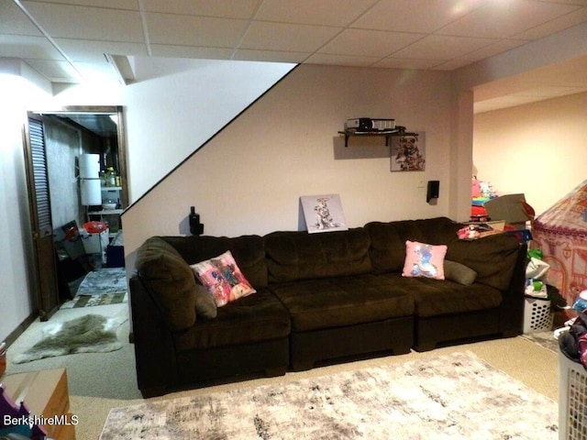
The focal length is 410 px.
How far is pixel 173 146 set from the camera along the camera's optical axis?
4504 millimetres

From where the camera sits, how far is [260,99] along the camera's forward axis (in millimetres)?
3594

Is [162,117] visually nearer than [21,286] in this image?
No

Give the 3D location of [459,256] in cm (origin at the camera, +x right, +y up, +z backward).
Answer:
(144, -32, -354)

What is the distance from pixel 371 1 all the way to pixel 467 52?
1.49 m

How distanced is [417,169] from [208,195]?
6.80 ft

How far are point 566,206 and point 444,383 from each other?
226cm

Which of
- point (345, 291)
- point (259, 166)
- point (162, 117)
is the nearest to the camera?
point (345, 291)

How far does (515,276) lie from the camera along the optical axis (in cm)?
325

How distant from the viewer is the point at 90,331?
11.8 ft

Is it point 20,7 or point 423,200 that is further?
point 423,200

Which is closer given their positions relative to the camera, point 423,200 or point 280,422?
point 280,422

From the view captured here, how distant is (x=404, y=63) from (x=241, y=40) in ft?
5.23

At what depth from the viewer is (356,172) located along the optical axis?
3.90 m

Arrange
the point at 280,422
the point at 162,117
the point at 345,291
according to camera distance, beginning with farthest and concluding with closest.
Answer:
the point at 162,117 > the point at 345,291 > the point at 280,422

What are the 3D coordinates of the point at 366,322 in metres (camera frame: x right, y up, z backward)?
(0.52, -0.73, -2.92)

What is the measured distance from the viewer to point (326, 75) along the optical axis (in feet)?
12.2

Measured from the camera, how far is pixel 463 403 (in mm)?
2355

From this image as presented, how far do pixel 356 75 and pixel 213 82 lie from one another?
5.35ft

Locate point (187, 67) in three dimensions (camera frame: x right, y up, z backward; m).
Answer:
(-1.15, 1.66, -4.43)

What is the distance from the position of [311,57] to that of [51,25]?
1.91m

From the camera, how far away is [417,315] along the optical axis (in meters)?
3.05

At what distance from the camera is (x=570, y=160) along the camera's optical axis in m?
5.49
